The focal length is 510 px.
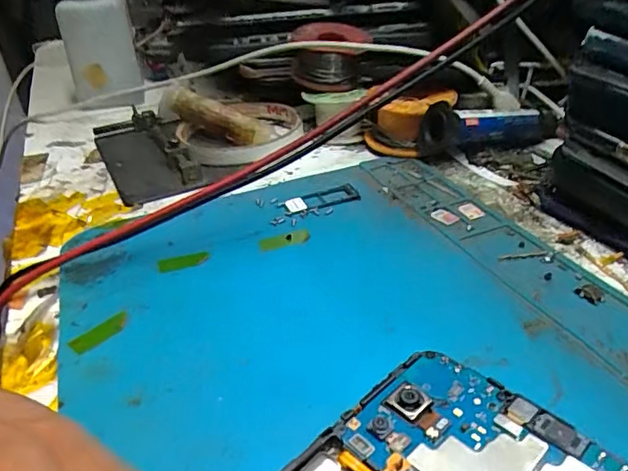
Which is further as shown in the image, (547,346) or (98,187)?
(98,187)

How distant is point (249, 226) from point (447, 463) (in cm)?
14.8

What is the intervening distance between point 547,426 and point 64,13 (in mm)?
437

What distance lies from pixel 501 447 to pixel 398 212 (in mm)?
137

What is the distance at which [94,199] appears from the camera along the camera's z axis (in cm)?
28.9

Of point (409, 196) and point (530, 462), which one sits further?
point (409, 196)

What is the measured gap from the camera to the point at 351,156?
1.028 feet

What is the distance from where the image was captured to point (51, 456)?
0.12 metres

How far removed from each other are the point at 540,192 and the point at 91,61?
37.2 cm

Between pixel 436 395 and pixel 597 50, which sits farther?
pixel 597 50

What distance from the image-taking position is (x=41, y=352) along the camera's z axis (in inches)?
7.36

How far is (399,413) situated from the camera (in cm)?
14.8

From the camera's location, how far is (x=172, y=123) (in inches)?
13.88

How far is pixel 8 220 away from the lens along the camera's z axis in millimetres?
1254

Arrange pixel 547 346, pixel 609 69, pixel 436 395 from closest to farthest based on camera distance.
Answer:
1. pixel 436 395
2. pixel 547 346
3. pixel 609 69

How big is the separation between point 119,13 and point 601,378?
1.371 ft

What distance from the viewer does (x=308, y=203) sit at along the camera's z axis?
0.27 m

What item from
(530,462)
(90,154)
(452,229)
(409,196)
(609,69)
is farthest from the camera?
(90,154)

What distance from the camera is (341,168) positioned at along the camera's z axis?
0.30 metres

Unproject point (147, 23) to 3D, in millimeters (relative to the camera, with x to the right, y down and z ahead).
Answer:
(-226, -287, 697)

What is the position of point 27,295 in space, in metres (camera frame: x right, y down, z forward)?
(-0.122, 0.025, 0.219)

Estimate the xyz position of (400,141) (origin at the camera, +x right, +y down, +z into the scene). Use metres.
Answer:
(0.051, -0.055, 0.302)

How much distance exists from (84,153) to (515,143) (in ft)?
0.92
